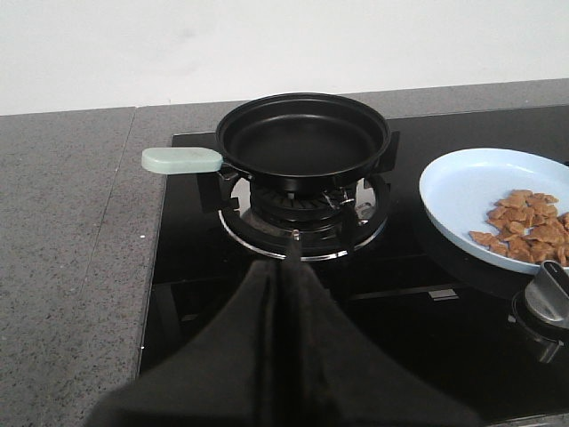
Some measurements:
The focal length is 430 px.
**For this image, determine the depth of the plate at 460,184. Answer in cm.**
Around 47.7 cm.

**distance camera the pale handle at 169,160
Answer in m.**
It's about 0.317 m away.

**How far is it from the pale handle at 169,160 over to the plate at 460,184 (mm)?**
Around 319 mm, point to point.

